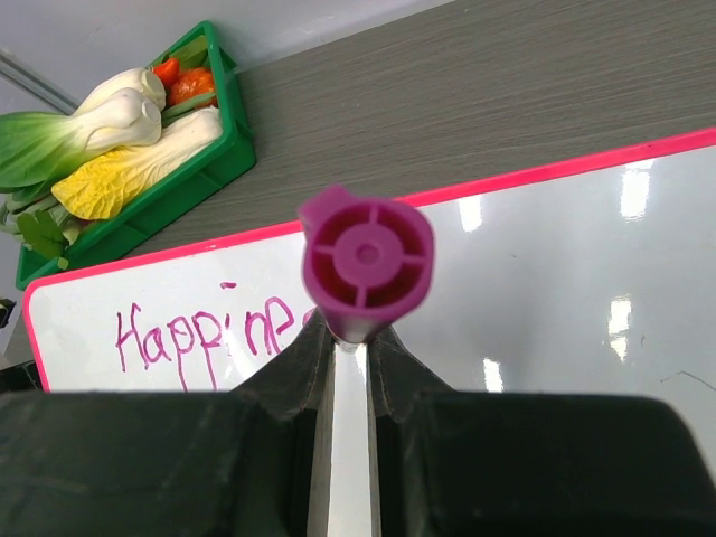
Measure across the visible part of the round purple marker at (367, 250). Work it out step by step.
Real size ≈ 1.6 cm
Endpoints: (307, 289), (423, 216)
Apparent size = √((423 - 307)² + (289 - 216)²) = 137 px
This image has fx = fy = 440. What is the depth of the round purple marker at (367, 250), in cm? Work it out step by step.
Distance = focal length · real size / apparent size = 440 · 1.6 / 137 = 5.1 cm
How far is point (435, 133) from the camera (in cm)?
41.1
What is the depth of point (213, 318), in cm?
23.5
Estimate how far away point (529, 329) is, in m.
0.17
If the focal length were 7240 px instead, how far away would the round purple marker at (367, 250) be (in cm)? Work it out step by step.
Distance = focal length · real size / apparent size = 7240 · 1.6 / 137 = 84.6 cm
